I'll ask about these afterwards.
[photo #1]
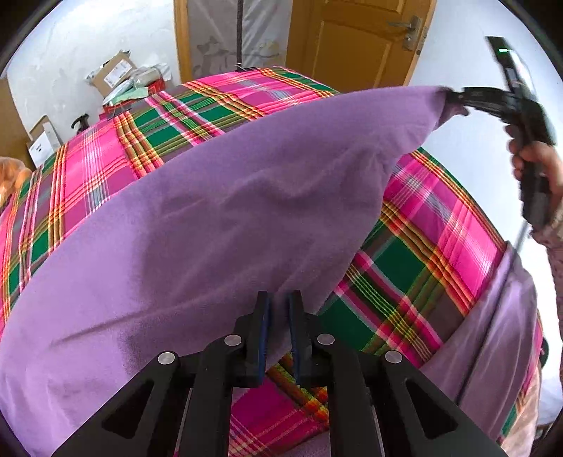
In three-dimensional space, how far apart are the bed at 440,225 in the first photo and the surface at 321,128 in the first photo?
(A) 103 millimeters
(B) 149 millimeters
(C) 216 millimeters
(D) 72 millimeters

(B)

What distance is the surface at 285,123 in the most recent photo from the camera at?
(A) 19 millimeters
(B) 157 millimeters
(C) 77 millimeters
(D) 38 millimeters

(B)

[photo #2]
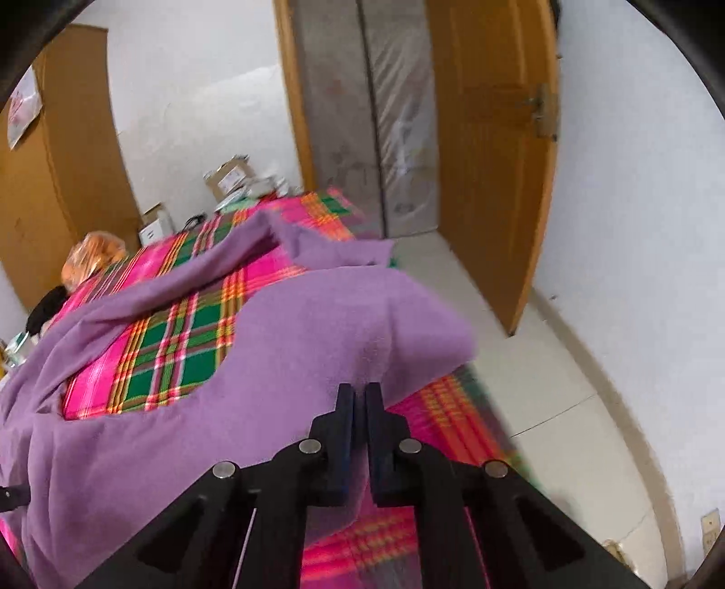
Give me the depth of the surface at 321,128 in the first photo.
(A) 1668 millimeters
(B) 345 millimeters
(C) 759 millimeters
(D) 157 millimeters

(D)

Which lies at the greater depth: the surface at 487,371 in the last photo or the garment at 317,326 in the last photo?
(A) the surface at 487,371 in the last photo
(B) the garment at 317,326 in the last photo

(A)

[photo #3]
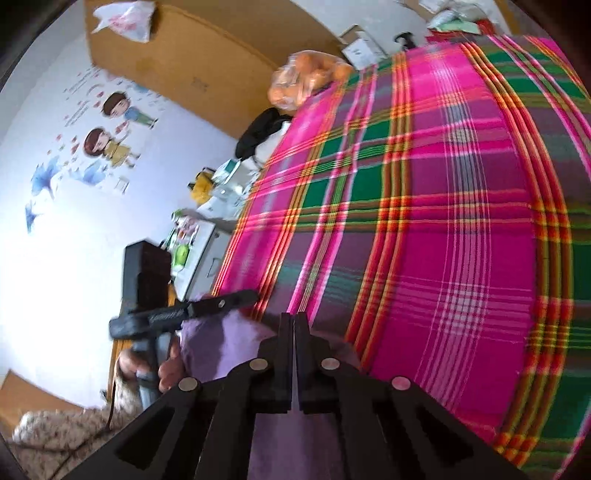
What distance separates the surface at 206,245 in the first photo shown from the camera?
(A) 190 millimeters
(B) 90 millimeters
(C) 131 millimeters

(C)

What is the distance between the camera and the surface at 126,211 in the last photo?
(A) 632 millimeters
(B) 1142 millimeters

(B)

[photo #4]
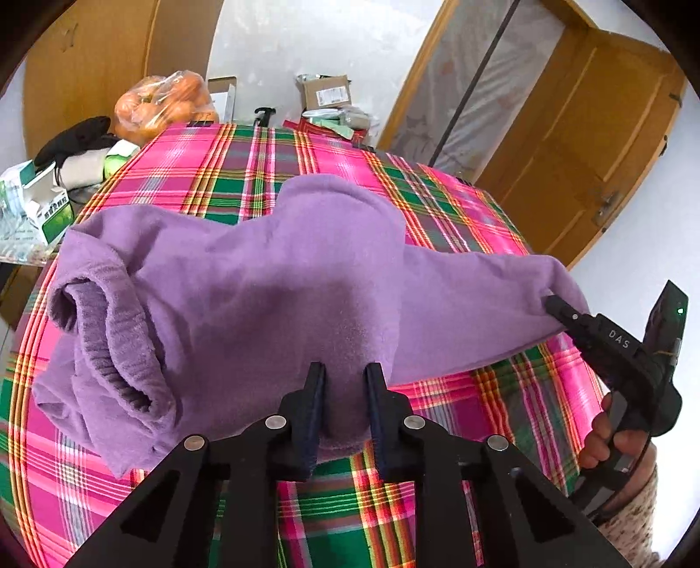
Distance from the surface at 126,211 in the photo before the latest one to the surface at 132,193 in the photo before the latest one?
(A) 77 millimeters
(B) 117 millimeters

(B)

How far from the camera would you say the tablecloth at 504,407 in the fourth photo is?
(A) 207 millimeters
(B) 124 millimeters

(A)

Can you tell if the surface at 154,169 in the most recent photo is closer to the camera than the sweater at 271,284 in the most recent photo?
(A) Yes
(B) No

(B)

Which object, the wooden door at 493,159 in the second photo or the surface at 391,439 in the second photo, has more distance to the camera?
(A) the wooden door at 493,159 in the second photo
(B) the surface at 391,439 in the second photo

(A)

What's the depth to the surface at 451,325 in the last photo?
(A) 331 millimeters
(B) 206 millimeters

(B)

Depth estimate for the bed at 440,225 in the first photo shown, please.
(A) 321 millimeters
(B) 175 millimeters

(B)

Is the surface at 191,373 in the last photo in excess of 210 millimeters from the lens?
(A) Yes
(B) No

(B)

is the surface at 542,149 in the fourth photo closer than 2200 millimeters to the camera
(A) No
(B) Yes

(B)

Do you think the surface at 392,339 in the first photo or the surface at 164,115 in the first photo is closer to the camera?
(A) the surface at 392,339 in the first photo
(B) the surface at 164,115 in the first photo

(A)

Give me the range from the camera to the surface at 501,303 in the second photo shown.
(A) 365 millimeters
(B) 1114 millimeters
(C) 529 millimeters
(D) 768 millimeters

(B)

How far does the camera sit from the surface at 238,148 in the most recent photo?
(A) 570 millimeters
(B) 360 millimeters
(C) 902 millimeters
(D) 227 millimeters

(B)

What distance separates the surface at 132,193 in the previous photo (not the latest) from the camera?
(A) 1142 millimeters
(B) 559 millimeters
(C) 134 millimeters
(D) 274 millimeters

(A)

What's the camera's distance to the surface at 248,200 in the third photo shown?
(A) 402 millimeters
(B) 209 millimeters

(A)

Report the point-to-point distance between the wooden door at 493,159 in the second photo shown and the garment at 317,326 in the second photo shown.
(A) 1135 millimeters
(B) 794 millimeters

(A)

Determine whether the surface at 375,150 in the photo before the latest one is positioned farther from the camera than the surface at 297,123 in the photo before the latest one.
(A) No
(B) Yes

(A)

